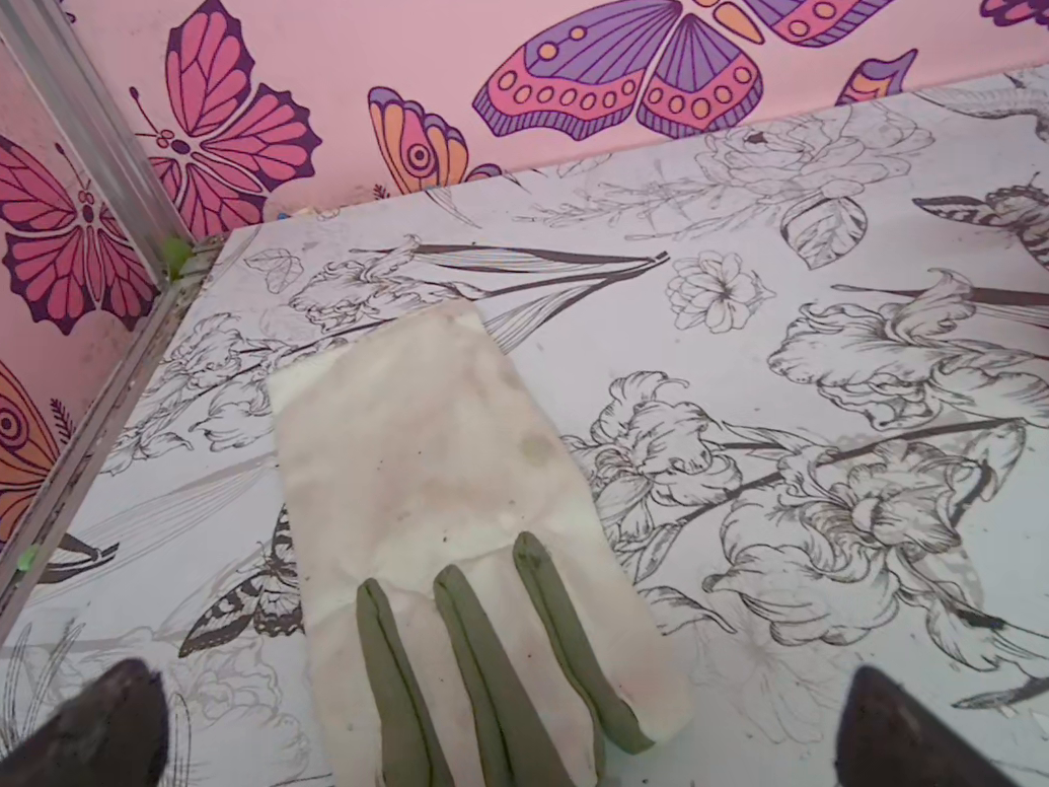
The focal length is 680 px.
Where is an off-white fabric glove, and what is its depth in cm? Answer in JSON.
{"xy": [488, 647], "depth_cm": 24.6}
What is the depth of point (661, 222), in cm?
43.6
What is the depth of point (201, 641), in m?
0.294
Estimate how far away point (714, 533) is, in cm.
27.4
